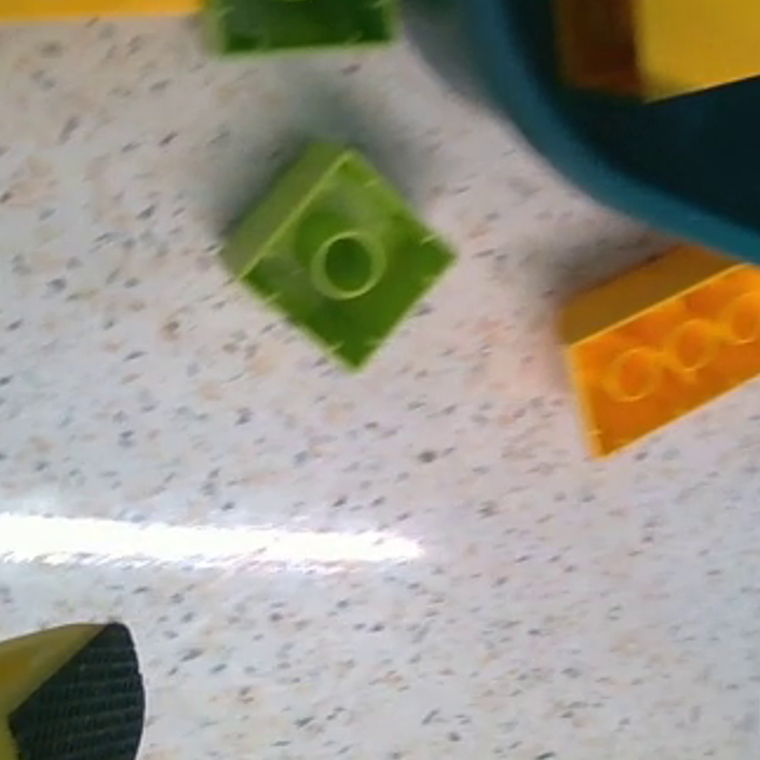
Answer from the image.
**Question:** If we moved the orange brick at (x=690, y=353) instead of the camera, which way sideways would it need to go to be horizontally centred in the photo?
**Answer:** left

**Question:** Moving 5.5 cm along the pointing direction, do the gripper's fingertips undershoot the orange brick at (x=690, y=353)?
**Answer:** Yes

